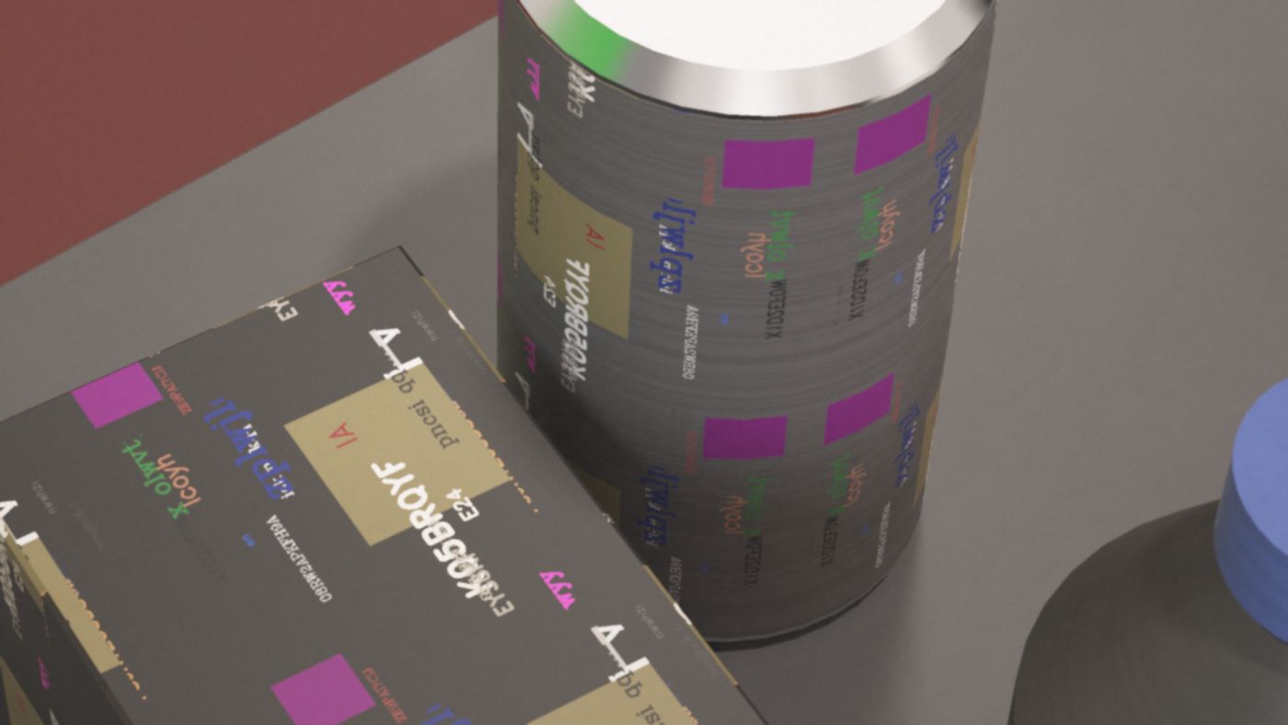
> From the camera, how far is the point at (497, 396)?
Approximately 48.9 cm
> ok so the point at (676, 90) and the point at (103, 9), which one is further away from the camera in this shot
The point at (103, 9)
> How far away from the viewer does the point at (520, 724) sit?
Approximately 45.6 cm
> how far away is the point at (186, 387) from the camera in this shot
Approximately 48.8 cm
